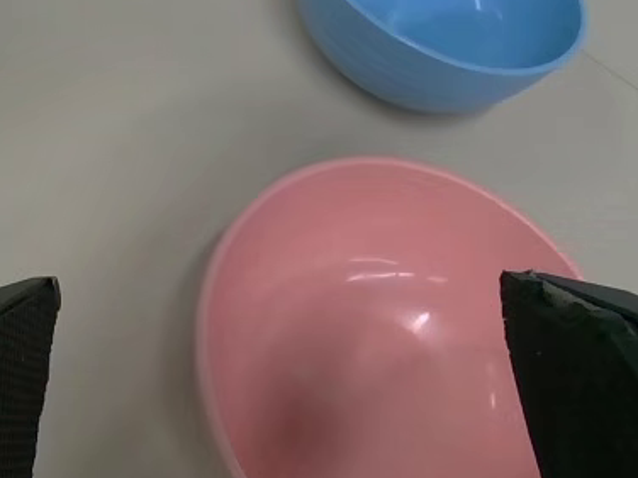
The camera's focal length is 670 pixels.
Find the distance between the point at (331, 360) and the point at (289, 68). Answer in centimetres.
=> 13.8
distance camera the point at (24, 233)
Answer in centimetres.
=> 21.6
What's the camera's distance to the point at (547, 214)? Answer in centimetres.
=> 30.6
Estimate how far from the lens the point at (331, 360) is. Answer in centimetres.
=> 22.9
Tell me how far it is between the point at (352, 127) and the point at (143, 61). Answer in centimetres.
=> 9.4
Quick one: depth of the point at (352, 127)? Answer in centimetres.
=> 29.4
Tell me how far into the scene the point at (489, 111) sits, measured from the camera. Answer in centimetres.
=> 32.7
